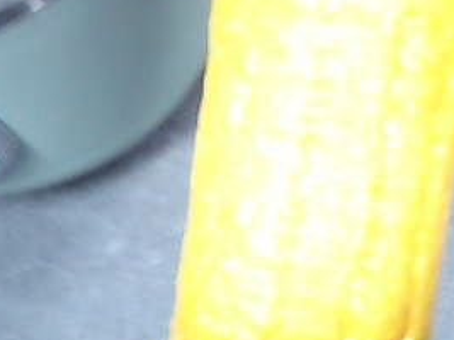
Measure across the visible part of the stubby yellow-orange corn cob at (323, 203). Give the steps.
Physical span: about 3.9 cm
Edges: (190, 185), (448, 220)
Apparent span = sqrt((448 - 190)^2 + (220 - 185)^2) = 260 px
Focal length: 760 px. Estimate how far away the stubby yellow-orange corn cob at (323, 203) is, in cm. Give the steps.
Depth = focal length * physical span / apparent span = 760 * 3.9 / 260 = 11.4 cm
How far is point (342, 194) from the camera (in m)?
0.11
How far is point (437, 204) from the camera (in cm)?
11.0
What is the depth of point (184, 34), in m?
0.38
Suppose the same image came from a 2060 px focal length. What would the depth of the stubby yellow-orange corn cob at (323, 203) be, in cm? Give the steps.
Depth = focal length * physical span / apparent span = 2060 * 3.9 / 260 = 30.9 cm
